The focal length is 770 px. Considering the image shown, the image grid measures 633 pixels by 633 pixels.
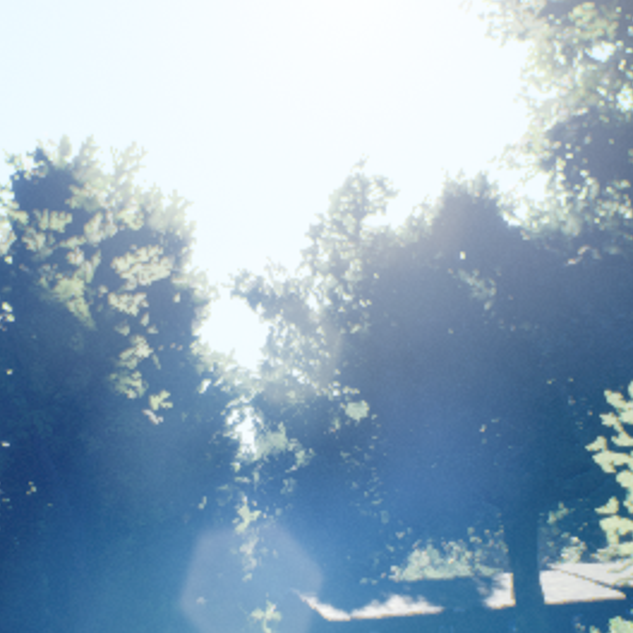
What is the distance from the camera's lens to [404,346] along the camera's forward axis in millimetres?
41877

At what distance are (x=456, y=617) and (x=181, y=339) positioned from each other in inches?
1015

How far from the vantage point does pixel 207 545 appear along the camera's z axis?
2989cm

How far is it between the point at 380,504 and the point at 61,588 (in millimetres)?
23777

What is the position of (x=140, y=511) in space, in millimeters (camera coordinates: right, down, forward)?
(-6362, 7090, 26404)

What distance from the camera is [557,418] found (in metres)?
40.1

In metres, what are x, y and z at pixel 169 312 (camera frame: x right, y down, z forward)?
(-6.51, 0.08, 33.70)

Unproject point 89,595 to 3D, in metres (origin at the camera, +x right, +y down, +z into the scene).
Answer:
(-7.84, 9.66, 24.76)

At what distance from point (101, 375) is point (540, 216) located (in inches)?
996

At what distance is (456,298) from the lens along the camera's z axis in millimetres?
38189

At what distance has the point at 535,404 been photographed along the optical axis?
3916cm

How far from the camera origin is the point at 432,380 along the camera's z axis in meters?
39.9

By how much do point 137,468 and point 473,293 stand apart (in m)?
19.4

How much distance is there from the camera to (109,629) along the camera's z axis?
26.2 meters

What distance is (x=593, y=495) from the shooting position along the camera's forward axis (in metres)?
46.4

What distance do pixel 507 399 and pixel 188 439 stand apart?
19188mm

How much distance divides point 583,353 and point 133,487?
74.8 feet

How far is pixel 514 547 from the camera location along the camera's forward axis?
139 ft
